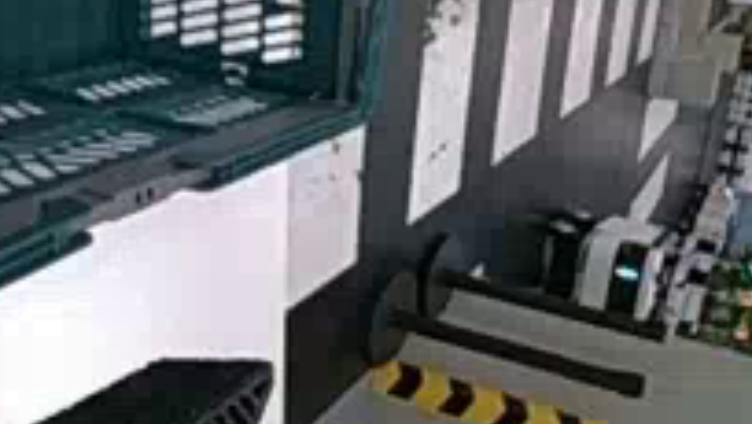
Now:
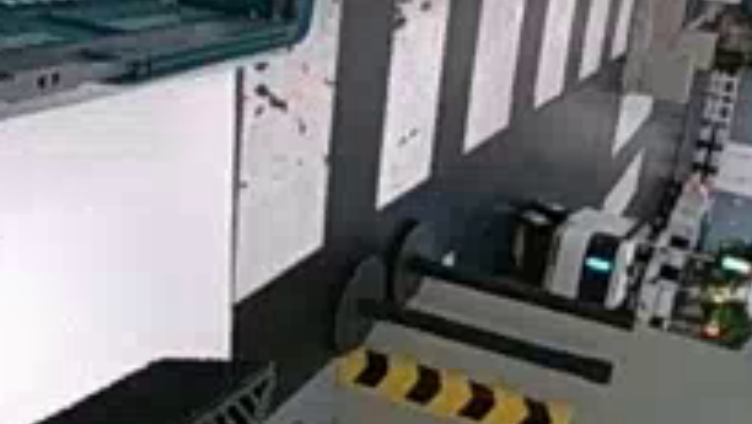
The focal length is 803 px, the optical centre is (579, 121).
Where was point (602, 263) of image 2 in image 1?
[631, 272]
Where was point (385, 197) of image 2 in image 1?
[416, 211]
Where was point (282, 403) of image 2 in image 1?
[318, 416]
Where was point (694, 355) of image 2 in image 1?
[726, 367]
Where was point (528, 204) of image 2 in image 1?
[556, 213]
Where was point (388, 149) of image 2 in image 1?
[419, 164]
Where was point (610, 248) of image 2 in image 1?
[637, 256]
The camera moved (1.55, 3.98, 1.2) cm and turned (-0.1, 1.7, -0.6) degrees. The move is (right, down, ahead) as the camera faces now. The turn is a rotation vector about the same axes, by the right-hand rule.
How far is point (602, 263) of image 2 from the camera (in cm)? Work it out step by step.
Same point in image 1: (631, 272)
Lens distortion: small
Corrected for the turn = (631, 272) rotated by (0.1, -1.7, 0.6) degrees = (606, 271)
Disparity in y = 271 − 263 = 8 px, too small to triangulate
Depth ≈ 421.6 cm
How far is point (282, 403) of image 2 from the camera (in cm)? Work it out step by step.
Same point in image 1: (318, 416)
Lens distortion: small
Corrected for the turn = (318, 416) rotated by (0.1, -1.7, 0.6) degrees = (288, 415)
Disparity in y = 415 − 403 = 12 px
Pixels from centre = 415 − 121 = 294 px
Depth = (focal length × move down − pixels from centre × move ahead) / disparity = (803 × 3.98 − 294 × 1.2) / 12 = (3195.94 − 352.8) / 12 = 2843.14 / 12 = 236.9 cm
